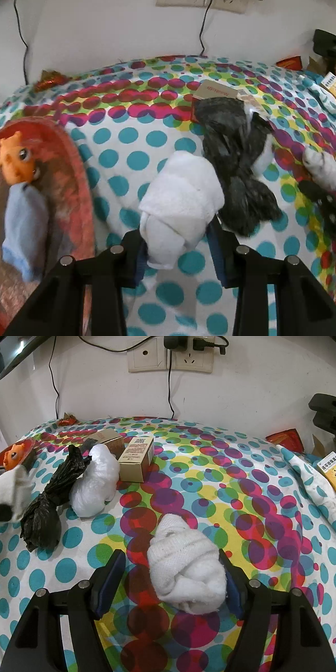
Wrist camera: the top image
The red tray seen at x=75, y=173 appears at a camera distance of 13 cm.
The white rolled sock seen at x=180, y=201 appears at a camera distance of 9 cm.
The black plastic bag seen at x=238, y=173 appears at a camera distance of 15 cm.
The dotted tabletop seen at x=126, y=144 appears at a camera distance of 19 cm.
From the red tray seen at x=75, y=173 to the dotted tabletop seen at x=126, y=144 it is 7 cm.
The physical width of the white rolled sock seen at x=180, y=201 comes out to 4 cm.
